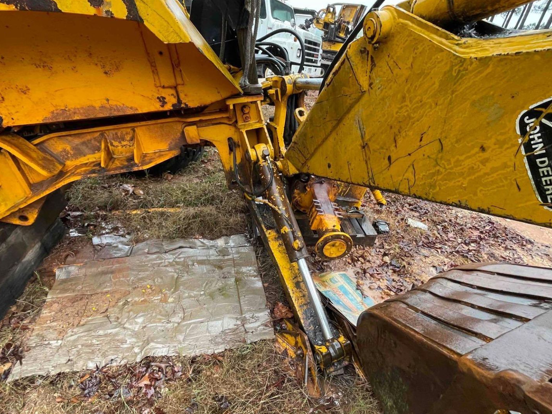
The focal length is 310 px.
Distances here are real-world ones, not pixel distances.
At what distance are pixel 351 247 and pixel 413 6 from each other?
1813 mm

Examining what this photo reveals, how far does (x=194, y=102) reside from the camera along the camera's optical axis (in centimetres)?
239

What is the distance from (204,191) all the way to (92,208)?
1468 mm

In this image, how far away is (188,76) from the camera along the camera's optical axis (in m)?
2.29

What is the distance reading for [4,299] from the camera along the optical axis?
2.72 metres

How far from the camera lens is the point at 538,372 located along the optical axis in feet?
3.01

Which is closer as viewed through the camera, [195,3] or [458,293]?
[458,293]

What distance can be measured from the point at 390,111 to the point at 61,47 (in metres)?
2.03

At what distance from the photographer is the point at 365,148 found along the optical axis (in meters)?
1.47

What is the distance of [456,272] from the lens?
212 centimetres

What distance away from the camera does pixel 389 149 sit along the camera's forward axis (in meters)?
1.34

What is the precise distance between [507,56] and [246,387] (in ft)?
7.83

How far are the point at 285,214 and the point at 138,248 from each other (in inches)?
82.0

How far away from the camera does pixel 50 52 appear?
196cm

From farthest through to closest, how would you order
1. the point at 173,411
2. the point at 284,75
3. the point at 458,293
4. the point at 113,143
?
the point at 284,75
the point at 113,143
the point at 173,411
the point at 458,293

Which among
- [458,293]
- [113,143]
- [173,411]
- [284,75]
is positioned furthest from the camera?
[284,75]

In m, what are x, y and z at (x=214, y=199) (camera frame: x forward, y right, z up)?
(4.45, -0.88, 0.11)

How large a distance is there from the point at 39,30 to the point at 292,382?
111 inches

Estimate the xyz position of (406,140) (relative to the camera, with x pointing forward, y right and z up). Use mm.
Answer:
(1251, 539, 273)

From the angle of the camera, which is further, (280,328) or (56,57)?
(280,328)

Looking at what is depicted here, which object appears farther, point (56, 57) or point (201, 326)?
point (201, 326)

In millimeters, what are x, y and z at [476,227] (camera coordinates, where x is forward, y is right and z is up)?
(4960, 3307, -344)

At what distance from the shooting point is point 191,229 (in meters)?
3.89
